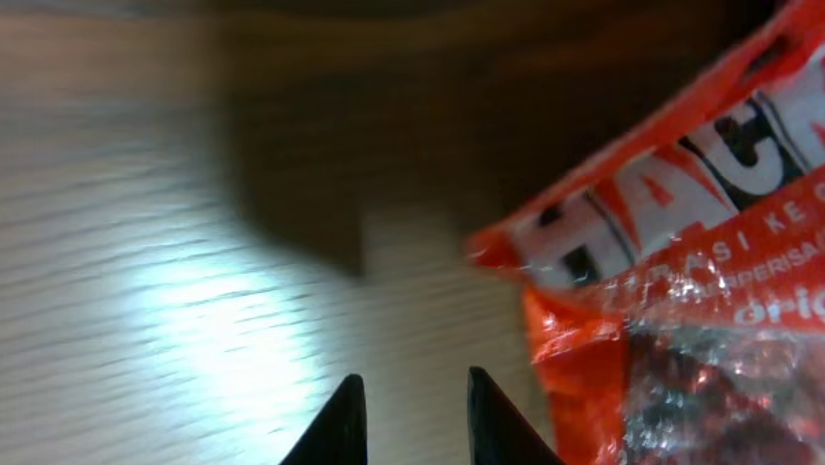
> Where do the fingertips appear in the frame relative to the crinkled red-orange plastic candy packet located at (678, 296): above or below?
Below.
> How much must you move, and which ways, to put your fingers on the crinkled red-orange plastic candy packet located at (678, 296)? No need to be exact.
Right 0.06 meters, up 0.02 meters, forward 0.02 meters.
